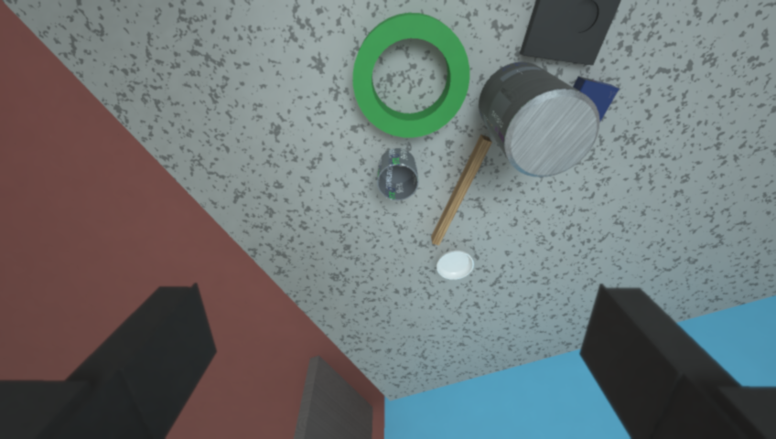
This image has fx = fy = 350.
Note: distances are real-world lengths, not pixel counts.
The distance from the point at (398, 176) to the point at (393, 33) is 15.5 centimeters.
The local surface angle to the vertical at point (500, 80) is 0 degrees.
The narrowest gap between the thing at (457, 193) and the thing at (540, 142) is 0.9 centimeters.
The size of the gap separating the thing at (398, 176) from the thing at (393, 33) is 2.2 centimeters.
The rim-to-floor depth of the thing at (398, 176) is 3.7 centimeters.
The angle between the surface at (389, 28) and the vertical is 90 degrees.
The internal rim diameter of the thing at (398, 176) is 4.3 centimeters.
